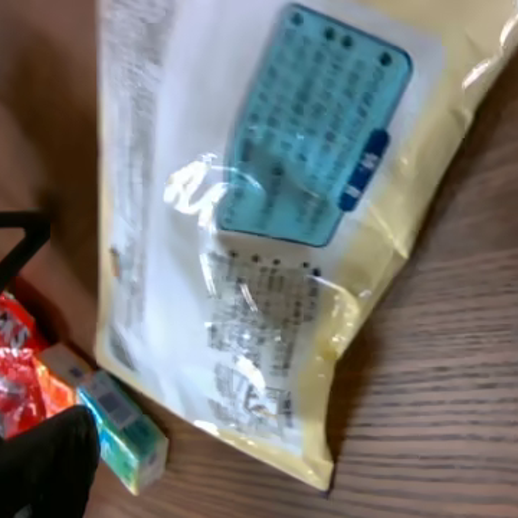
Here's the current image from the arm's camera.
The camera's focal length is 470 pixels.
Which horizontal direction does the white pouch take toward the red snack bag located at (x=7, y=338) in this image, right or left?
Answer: Left.
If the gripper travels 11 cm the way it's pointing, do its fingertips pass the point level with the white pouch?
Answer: Yes.
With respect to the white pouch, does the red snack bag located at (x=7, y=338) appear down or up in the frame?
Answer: Down.
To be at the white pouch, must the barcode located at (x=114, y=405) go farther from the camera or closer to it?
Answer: Closer.
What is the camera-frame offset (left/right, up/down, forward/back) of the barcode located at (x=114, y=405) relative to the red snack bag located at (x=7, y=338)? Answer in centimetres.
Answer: Right by 11.3 cm, down by 3.4 cm, back by 5.9 cm.
